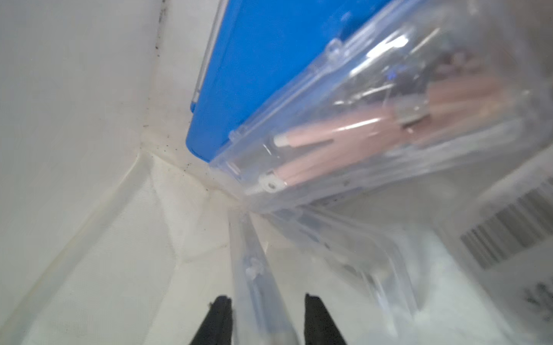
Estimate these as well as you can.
please estimate depth for the spot at x=307, y=309
(1) 89 mm
(2) 203 mm
(3) 134 mm
-> 1
What's the z-distance of the spot at x=311, y=325 from the camera?
(1) 82 mm
(2) 169 mm
-> 1
What's the spatial distance between the spot at x=237, y=291 and the spot at x=307, y=309?
(1) 28 mm
(2) 50 mm
-> 1
What's the distance to the spot at x=237, y=291 from the camera position?
(1) 139 mm
(2) 76 mm
-> 2
